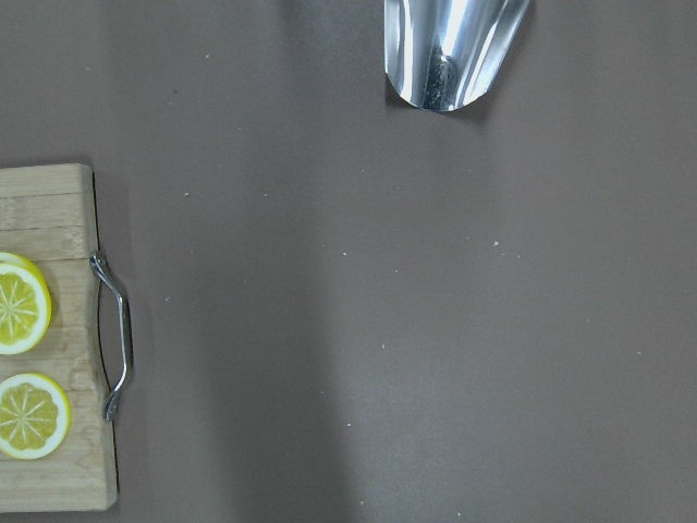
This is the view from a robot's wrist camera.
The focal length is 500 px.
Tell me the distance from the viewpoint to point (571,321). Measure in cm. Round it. approx. 34 centimeters
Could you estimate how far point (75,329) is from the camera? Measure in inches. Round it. approx. 14 inches
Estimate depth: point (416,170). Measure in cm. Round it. approx. 35 centimeters
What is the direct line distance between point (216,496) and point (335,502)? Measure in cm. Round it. approx. 9 centimeters
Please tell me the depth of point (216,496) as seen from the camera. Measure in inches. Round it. approx. 14 inches
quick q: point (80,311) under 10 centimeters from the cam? no
